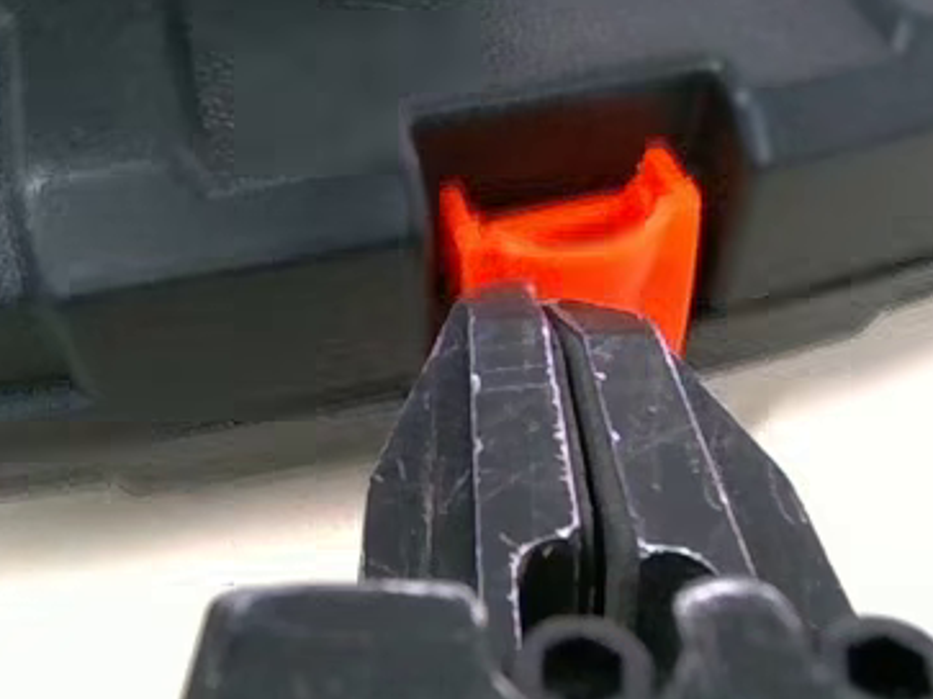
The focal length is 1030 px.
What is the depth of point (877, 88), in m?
0.113
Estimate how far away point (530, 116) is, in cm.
11.1
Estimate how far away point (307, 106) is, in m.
0.109
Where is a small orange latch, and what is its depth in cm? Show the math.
Location: (569, 235)
Endpoints: (440, 201), (698, 252)
Span in pixels = sqrt((698 - 440)^2 + (252 - 201)^2) = 263 px
True span ≈ 3.0 cm
Depth = focal length * true span / span in pixels = 1030 * 3.0 / 263 = 11.7 cm
